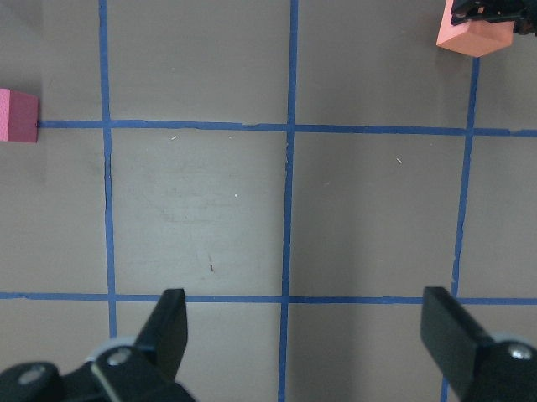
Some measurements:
left or right from the fingertips to the orange block near column 474, row 38:
Right
the orange block near column 474, row 38 approach depth from the gripper tips:
32.8 cm
